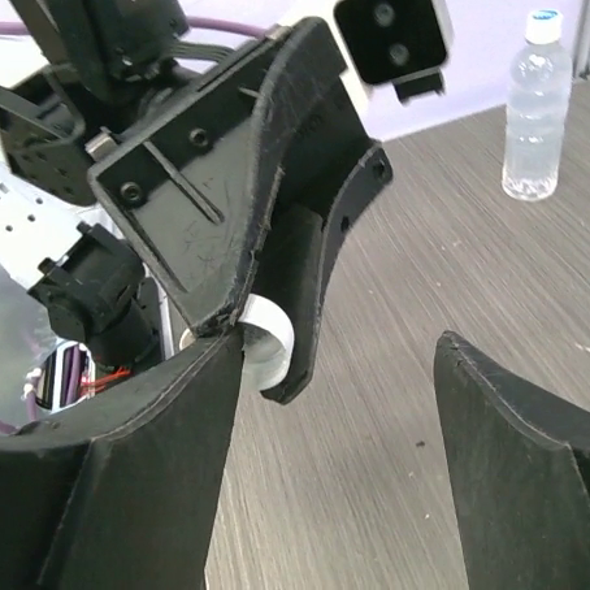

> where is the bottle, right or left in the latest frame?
Right.
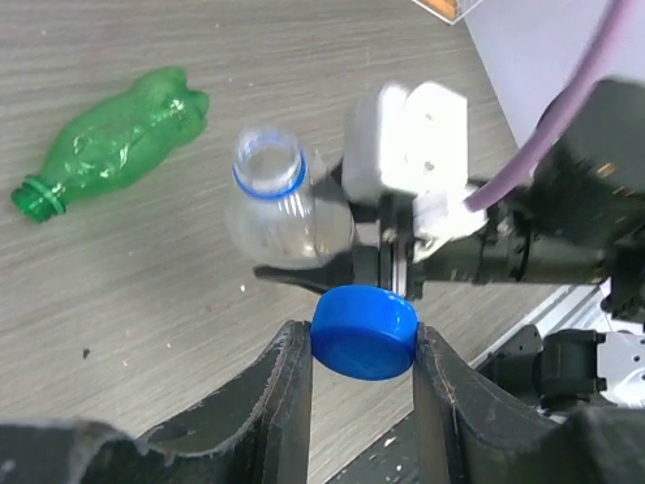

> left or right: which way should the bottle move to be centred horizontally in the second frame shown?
Right.
